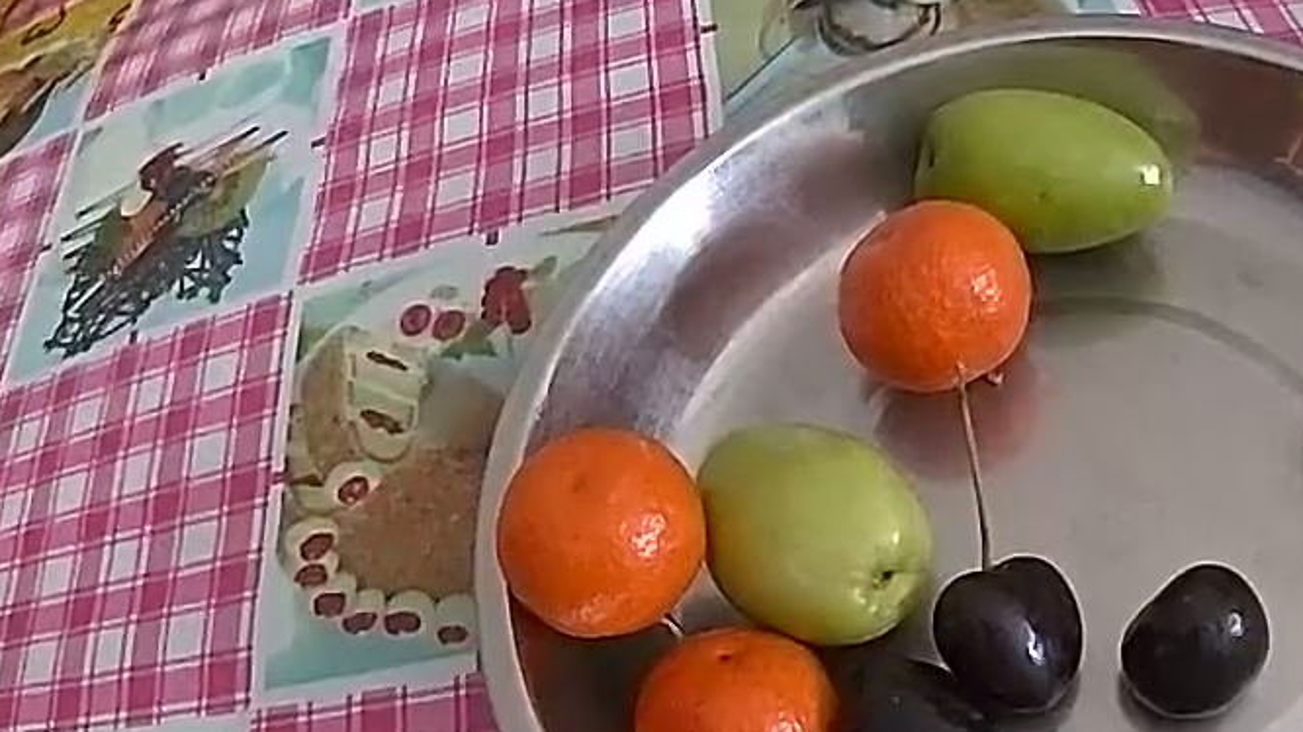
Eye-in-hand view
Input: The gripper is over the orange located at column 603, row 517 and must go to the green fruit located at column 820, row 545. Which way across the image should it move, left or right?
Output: right
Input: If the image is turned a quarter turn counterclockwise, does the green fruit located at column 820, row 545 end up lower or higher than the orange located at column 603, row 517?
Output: higher
